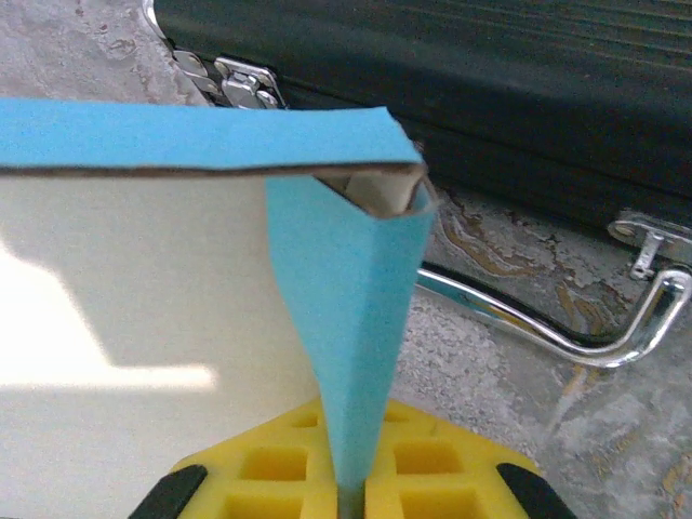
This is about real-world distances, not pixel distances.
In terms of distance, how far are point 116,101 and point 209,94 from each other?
0.09m

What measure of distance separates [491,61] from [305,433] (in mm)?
97

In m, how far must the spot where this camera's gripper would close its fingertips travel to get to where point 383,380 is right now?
0.04

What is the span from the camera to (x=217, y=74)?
162 mm

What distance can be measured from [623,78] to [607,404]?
91 millimetres

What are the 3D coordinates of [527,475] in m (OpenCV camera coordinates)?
(0.026, 0.031, 0.060)

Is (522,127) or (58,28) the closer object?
(522,127)

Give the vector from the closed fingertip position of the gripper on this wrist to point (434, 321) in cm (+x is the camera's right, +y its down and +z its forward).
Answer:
(2.9, -1.4, 5.3)

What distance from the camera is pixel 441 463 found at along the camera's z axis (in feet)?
0.24

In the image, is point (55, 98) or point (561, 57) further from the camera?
point (55, 98)

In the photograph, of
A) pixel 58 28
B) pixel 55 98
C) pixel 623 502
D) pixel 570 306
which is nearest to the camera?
pixel 623 502

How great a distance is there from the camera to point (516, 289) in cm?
14.4

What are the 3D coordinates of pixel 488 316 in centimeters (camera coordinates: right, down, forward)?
(4.6, 1.8, 13.7)

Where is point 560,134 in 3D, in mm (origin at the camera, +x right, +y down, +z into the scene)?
(53, -31, 104)

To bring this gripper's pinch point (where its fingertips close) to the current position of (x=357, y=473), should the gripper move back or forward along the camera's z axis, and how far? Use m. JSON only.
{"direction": "back", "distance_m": 0.030}

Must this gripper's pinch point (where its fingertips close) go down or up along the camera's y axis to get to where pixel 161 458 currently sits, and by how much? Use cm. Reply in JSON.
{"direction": "down", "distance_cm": 2.8}

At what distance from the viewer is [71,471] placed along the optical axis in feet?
0.44

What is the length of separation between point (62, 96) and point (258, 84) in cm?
17.6

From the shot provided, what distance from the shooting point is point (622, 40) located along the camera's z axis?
3.83 inches

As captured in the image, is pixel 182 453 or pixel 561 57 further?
pixel 182 453

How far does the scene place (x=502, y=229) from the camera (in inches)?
6.06

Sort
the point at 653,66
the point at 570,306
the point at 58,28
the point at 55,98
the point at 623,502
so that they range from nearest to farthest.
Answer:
1. the point at 653,66
2. the point at 623,502
3. the point at 570,306
4. the point at 55,98
5. the point at 58,28

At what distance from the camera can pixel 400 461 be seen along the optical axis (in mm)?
68

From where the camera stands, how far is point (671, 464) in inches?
4.57

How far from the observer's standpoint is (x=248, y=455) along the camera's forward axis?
2.78 inches

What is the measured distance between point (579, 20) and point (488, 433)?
0.382 ft

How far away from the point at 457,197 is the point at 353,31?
0.07m
